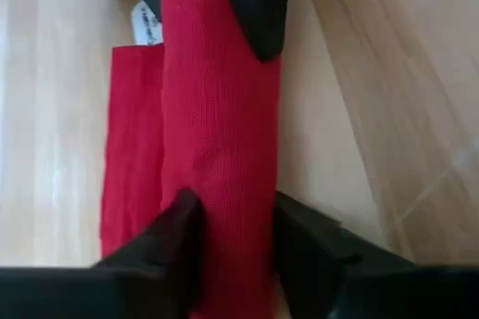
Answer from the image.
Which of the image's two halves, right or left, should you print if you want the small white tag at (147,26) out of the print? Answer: right
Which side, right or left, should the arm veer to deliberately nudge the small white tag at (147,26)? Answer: left
